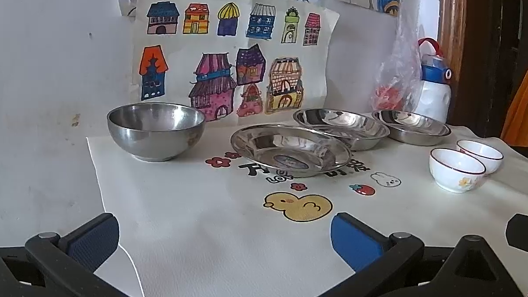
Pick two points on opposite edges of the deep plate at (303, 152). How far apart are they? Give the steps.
True size ~ 14.8 cm
Edge pixels: (236, 131), (342, 166)
Size in pixels = sqrt((342 - 236)**2 + (166 - 131)**2) = 112 px
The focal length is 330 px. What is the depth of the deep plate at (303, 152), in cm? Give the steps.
Distance from the camera = focal length * true size / size in pixels = 330 * 14.8 / 112 = 43.6 cm
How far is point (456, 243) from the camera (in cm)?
24.9
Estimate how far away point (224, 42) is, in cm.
49.9
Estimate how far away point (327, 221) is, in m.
0.294
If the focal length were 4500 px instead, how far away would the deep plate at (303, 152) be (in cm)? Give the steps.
Distance from the camera = focal length * true size / size in pixels = 4500 * 14.8 / 112 = 594.6 cm
